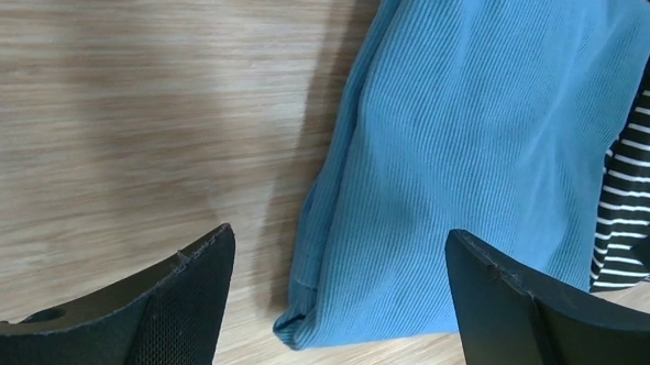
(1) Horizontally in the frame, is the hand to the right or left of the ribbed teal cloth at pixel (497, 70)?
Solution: left
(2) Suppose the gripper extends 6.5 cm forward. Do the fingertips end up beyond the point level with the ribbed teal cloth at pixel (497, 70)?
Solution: Yep.
